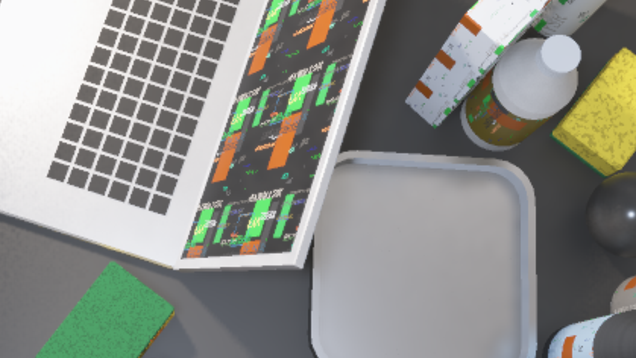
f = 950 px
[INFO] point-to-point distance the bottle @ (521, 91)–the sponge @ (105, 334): 38.9 cm
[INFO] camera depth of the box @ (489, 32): 70.9 cm
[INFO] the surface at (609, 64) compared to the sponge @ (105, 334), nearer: the sponge @ (105, 334)
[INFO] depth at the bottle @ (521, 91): 78.1 cm
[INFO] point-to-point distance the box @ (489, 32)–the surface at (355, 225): 22.5 cm
